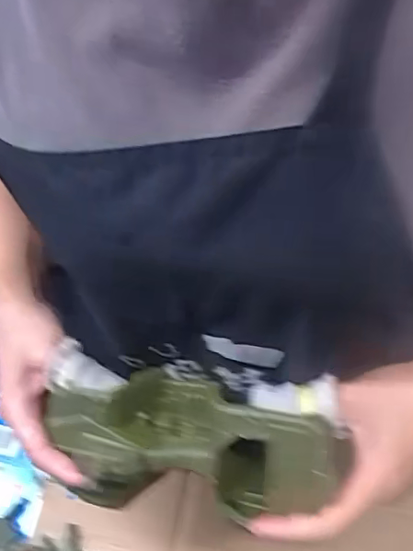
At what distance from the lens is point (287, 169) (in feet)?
0.674

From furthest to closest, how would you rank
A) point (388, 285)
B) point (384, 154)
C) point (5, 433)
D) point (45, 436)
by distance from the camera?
point (5, 433)
point (45, 436)
point (388, 285)
point (384, 154)

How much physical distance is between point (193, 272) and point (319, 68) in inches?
4.05

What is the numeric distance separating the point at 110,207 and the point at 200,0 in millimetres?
91

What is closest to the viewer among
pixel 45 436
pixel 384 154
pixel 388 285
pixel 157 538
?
pixel 384 154

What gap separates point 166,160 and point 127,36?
4.6cm

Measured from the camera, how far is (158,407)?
33.1 cm

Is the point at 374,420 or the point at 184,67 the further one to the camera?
the point at 374,420

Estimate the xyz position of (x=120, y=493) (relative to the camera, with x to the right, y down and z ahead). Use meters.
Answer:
(-0.053, 0.135, 0.330)

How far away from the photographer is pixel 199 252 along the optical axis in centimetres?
23.9

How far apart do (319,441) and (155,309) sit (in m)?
0.107

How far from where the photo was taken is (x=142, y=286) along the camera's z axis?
0.268 meters

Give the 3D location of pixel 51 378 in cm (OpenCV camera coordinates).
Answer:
(-9.5, 6.3, 32.9)

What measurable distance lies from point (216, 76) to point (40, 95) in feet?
0.264

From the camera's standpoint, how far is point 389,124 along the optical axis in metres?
0.184

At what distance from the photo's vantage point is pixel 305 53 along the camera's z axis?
0.599 ft

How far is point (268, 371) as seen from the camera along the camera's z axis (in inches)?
12.18

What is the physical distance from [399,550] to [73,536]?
288mm

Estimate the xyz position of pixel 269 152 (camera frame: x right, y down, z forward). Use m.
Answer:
(0.023, -0.046, 0.205)

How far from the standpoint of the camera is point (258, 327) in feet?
0.893

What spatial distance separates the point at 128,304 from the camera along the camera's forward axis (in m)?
0.287

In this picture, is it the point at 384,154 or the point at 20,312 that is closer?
the point at 384,154

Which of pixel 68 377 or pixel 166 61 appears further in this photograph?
pixel 68 377
